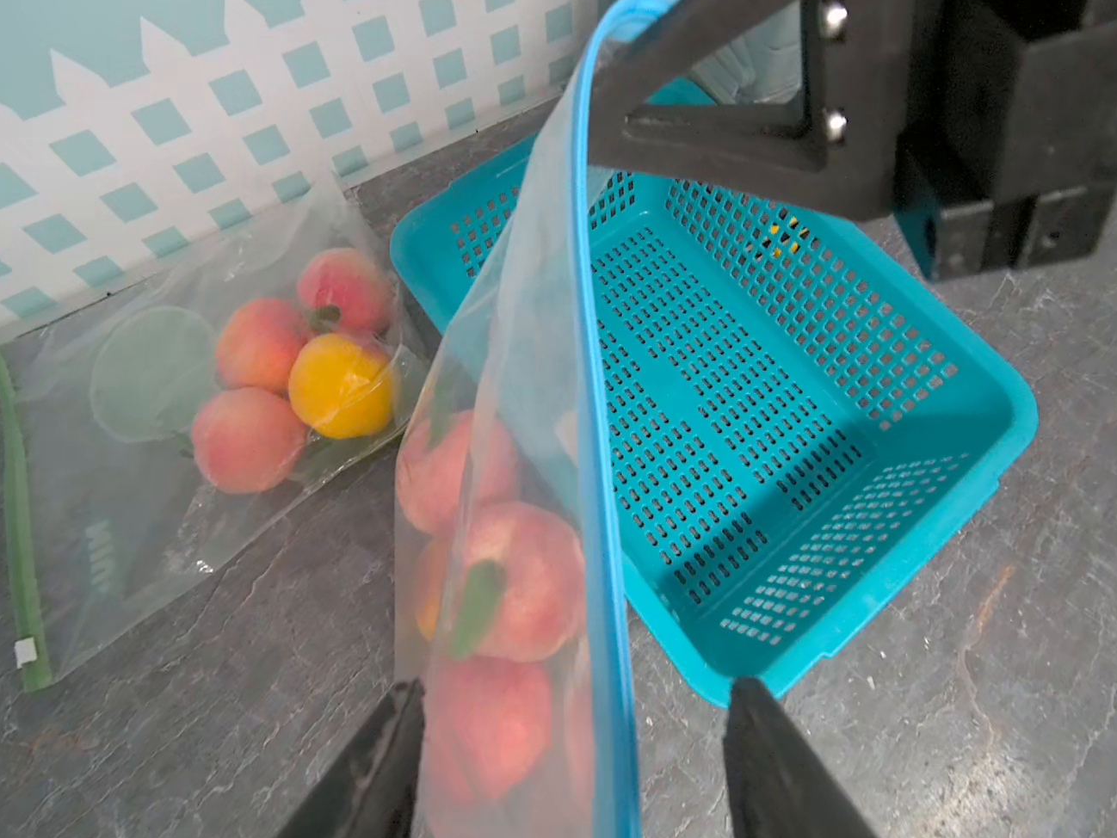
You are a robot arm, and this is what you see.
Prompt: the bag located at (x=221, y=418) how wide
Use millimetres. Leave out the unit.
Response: 312

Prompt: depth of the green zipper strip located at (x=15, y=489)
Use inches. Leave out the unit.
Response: 17

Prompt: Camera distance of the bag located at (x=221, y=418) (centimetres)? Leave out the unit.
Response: 39

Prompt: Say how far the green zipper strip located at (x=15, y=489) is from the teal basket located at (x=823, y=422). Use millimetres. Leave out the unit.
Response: 603

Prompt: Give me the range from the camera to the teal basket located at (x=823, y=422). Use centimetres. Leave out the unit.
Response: 45

